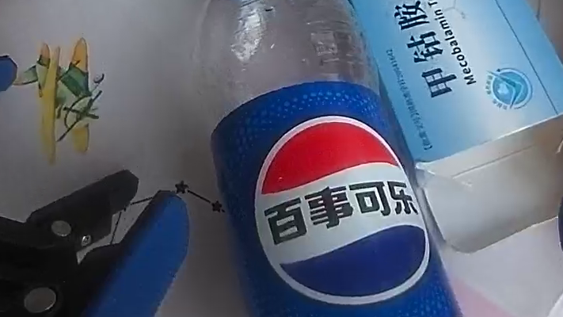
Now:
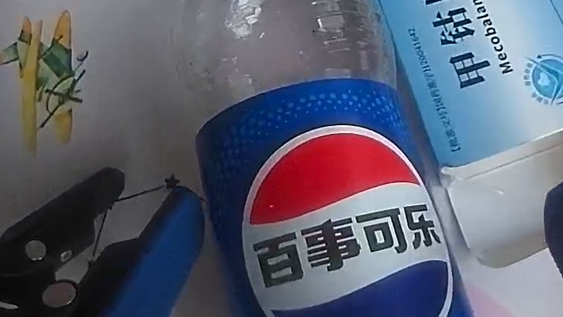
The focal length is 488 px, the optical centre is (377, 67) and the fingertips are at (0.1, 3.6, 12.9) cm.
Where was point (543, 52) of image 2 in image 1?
[502, 66]
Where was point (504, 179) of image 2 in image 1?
[473, 175]
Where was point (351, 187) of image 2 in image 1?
[344, 163]
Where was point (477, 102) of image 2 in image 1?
[445, 109]
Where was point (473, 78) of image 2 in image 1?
[441, 89]
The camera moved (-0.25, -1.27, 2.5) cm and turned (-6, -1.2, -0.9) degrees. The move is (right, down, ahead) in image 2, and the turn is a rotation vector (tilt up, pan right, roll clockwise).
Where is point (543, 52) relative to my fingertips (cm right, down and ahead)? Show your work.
Same point in image 1: (502, 66)
Lens distortion: small
Without the rotation = (502, 66) rotated by (6, 1.2, 0.9) degrees = (514, 17)
Parallax in y = 17 - 52 = -35 px
Pixels from centre = 17 - 67 = -50 px
Depth = (focal length * move down - pixels from centre * move ahead) / parallax = (488 * (-1.27) - (-50) * 2.5) / (-35) = (-619.76 - (-125)) / (-35) = -494.76 / (-35) = 14.1 cm
Right of the camera ~ 5.0 cm
Down from the camera ~ -0.4 cm
From the fingertips = (right, down, depth) - fingertips = (5.0, -0.4, 14.1) - (0.1, 3.6, 12.9) = (4.9, -4.0, 1.2) cm
Would closing now pinch that exact spot? no
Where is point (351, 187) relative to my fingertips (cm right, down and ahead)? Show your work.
Same point in image 1: (344, 163)
Lens distortion: small
Without the rotation = (344, 163) rotated by (6, 1.2, 0.9) degrees = (354, 110)
Parallax in y = 110 - 187 = -77 px
Pixels from centre = 110 - 67 = 43 px
Depth = (focal length * move down - pixels from centre * move ahead) / parallax = (488 * (-1.27) - 43 * 2.5) / (-77) = (-619.76 - 107.5) / (-77) = -727.26 / (-77) = 9.4 cm
Right of the camera = (x - centre x) * depth / focal length = (351 - 377) * 9.4 / 488 = -0.5 cm
Down from the camera = (y - centre y) * depth / focal length = (187 - 67) * 9.4 / 488 = 2.3 cm
From the fingertips = (right, down, depth) - fingertips = (-0.5, 2.3, 9.4) - (0.1, 3.6, 12.9) = (-0.6, -1.3, -3.5) cm
Would closing now pinch that exact spot? no
